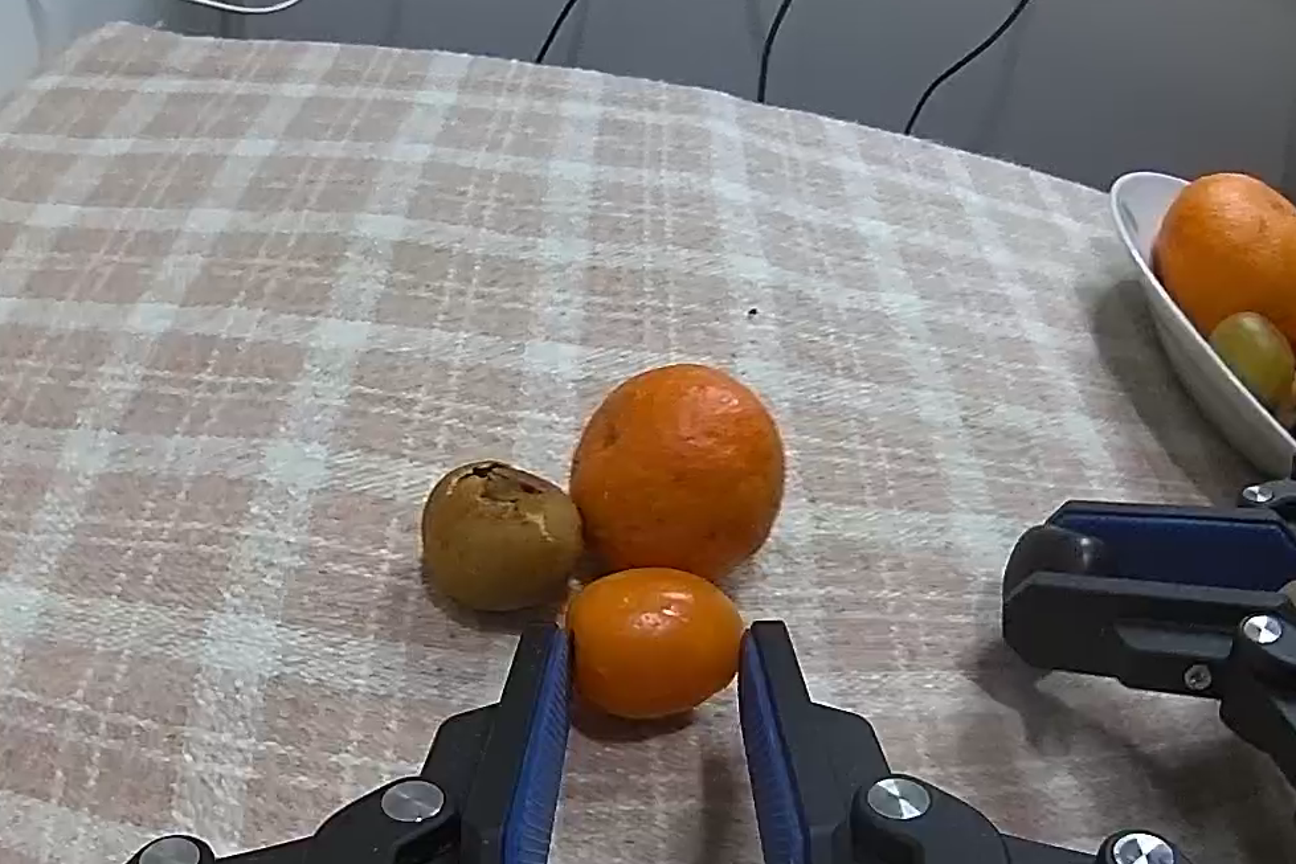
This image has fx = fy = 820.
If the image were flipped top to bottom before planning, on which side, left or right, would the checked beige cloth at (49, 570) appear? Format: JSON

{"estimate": "left"}

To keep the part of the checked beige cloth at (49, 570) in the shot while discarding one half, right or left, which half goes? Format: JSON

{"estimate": "right"}

